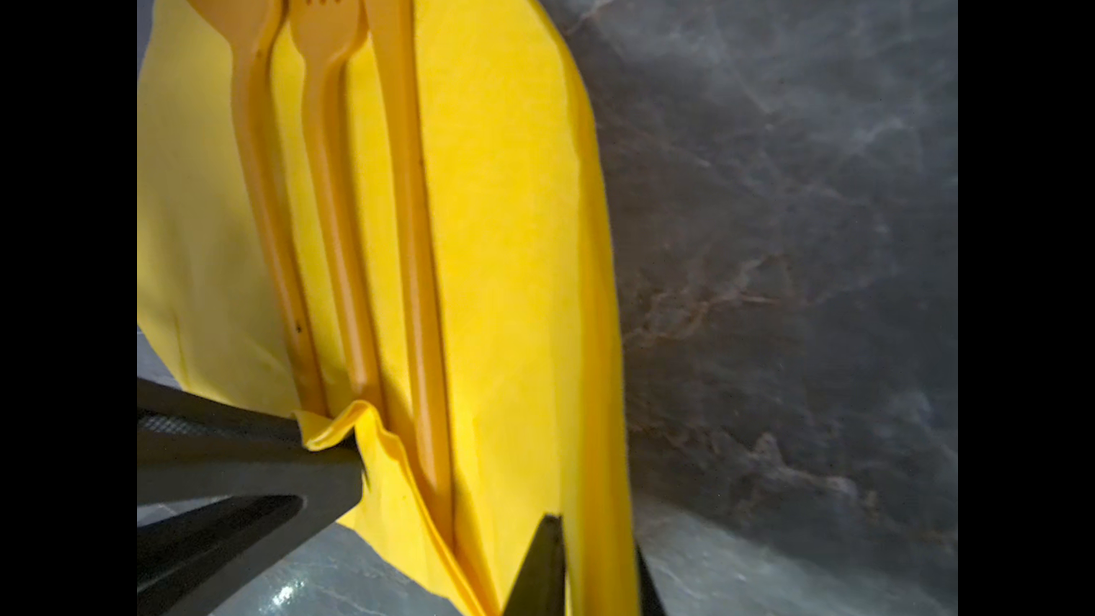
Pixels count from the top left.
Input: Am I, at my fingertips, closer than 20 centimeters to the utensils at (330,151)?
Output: yes
